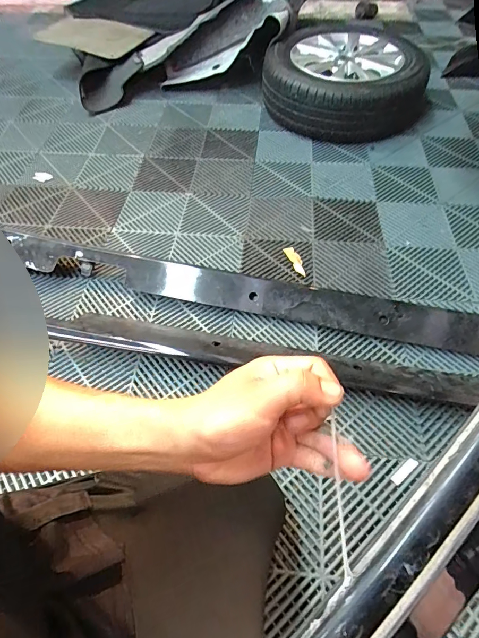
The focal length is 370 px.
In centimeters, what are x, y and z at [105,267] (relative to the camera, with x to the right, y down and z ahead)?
(-34.6, -13.4, 95.7)

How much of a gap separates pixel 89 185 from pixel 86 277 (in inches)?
19.19

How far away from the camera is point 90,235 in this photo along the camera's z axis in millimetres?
1087

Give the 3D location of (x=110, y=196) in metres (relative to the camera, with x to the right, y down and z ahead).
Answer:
(-0.434, -0.413, 1.242)

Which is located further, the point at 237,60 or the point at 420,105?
the point at 237,60

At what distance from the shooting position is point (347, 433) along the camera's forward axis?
2.377 feet

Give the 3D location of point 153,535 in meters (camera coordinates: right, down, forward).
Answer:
(-0.096, 0.242, 0.413)

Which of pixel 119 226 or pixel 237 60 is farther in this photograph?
pixel 237 60

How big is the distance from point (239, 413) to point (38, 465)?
16.7cm

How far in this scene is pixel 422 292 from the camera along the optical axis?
0.933 meters

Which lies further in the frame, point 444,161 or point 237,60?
point 237,60

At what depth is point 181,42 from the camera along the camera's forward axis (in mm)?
1665

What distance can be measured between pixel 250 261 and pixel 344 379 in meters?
0.437

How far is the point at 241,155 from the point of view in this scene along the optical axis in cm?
133.1

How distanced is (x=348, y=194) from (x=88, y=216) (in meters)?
0.833

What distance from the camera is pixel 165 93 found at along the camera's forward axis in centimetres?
179.7

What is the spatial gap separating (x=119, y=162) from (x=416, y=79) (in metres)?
1.059

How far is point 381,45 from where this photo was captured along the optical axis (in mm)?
1415

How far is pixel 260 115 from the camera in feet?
4.738

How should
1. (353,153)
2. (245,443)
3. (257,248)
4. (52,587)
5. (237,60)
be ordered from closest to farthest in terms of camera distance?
1. (245,443)
2. (52,587)
3. (257,248)
4. (353,153)
5. (237,60)

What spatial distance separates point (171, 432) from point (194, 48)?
1.851 metres

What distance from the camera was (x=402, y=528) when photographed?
24.7cm

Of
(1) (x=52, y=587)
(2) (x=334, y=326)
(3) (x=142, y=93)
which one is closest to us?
(1) (x=52, y=587)
